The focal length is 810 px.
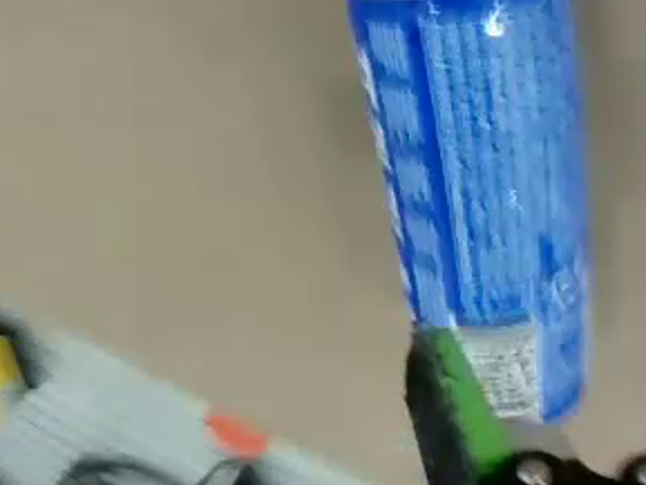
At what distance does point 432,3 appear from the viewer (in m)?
0.161

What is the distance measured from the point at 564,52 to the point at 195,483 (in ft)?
1.932

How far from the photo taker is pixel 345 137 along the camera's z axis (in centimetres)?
25.3

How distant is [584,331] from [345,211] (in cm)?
9.1

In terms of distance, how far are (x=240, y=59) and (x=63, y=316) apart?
0.180m

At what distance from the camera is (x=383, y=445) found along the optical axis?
0.332 metres

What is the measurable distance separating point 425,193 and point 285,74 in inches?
3.12

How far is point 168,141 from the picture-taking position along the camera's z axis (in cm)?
28.1

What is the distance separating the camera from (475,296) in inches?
7.90

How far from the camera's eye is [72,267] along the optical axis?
0.344m

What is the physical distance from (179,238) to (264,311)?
0.044m

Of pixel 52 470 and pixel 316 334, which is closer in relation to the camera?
pixel 316 334

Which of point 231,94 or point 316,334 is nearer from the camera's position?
point 231,94

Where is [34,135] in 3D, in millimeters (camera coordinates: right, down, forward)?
(-115, -42, 306)

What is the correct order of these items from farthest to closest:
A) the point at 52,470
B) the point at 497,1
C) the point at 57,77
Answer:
the point at 52,470
the point at 57,77
the point at 497,1

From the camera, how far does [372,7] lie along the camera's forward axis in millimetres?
168

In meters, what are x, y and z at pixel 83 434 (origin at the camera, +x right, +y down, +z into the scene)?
(-0.215, 0.181, 0.707)

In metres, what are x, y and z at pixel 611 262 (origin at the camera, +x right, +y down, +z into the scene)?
(0.090, 0.008, 0.242)

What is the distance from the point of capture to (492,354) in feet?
0.691

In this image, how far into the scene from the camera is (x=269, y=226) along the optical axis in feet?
0.941

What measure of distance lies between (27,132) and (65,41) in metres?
0.052

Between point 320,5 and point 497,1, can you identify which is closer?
point 497,1

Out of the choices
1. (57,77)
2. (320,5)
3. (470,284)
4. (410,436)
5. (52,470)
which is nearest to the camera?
(470,284)
